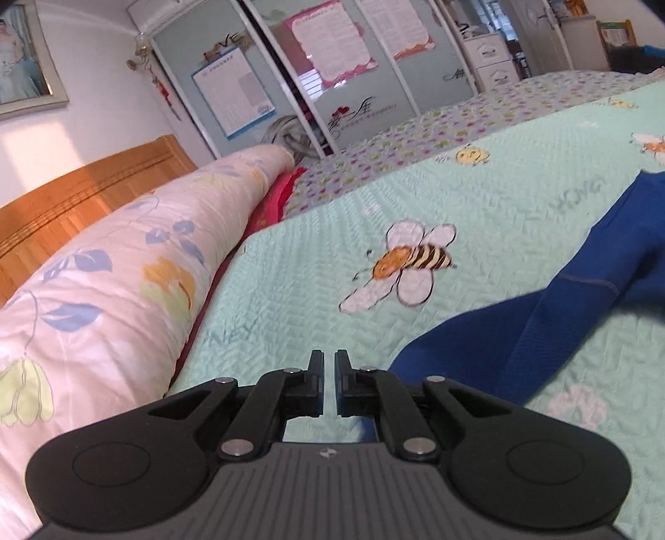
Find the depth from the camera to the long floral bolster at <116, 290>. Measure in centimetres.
31.9 centimetres

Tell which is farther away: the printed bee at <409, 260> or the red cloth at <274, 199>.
the red cloth

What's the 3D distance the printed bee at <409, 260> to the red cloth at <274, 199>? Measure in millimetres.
725 millimetres

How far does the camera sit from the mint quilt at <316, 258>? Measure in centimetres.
50.8 centimetres

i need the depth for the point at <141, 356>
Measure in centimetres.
30.2 centimetres

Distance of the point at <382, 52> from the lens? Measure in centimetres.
179.7 centimetres

